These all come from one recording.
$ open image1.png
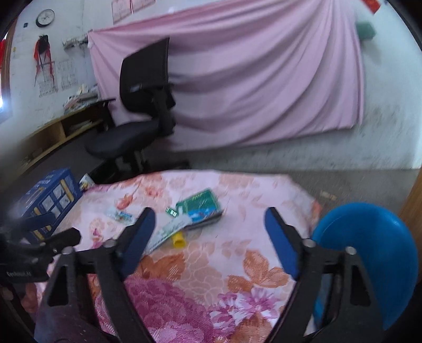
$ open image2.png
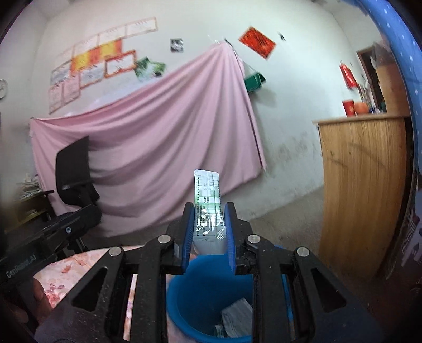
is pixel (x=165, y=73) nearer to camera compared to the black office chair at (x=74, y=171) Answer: No.
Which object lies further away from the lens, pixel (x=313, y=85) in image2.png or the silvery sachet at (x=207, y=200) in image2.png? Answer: Pixel (x=313, y=85) in image2.png is further.
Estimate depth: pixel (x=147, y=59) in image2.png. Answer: The depth is 1022 millimeters.
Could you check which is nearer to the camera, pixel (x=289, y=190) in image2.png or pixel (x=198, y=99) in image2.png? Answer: Pixel (x=198, y=99) in image2.png, I think.
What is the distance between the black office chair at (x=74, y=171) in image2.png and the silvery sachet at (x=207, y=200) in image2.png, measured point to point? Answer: 1149 millimeters
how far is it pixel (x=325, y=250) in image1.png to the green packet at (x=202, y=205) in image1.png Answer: Around 201 millimeters.
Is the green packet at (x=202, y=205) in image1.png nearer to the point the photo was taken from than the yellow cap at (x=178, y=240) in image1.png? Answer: No.
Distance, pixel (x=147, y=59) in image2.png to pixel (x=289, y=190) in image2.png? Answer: Roughly 1697 millimeters.
